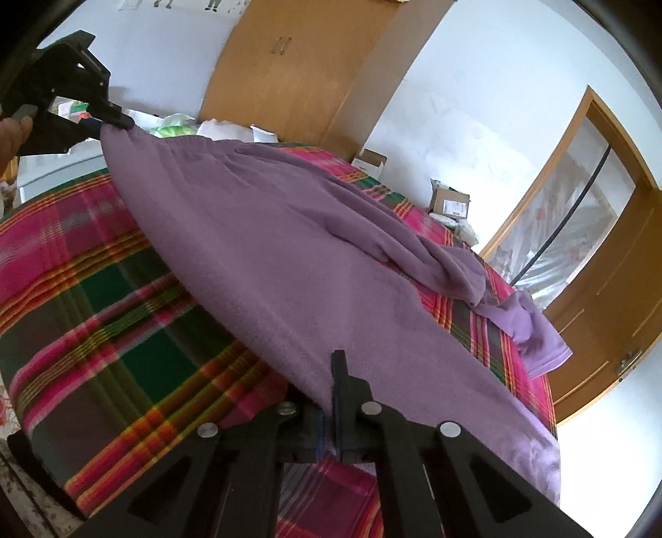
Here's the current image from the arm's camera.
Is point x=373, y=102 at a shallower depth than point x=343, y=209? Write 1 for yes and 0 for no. 0
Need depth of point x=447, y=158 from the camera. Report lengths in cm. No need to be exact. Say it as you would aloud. one hundred twenty centimetres
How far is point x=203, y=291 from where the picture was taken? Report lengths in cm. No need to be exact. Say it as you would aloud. thirteen centimetres
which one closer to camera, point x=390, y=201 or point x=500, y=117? point x=390, y=201
